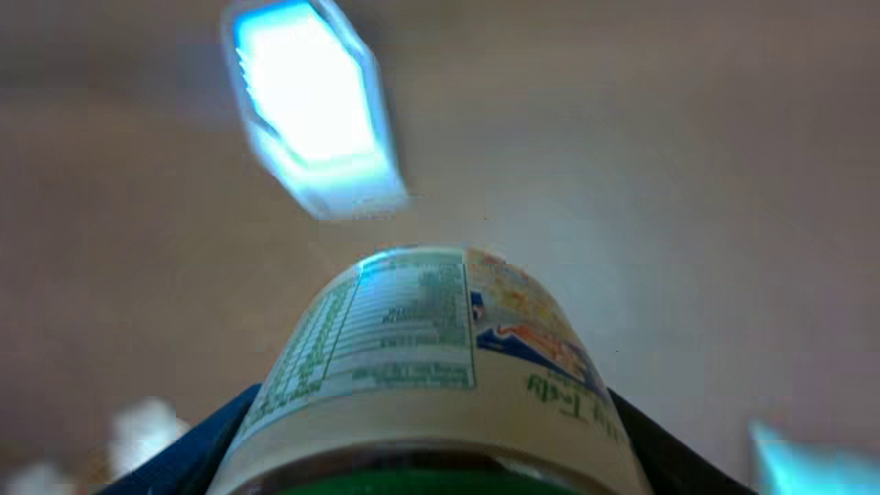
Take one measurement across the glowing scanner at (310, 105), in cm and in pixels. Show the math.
Real span ≈ 13.1 cm
Endpoints: (244, 122), (380, 89)
Span in the image = √((380 - 244)² + (122 - 89)²) = 140 px
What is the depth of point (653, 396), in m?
0.305
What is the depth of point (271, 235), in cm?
38.2
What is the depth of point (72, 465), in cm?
37.6
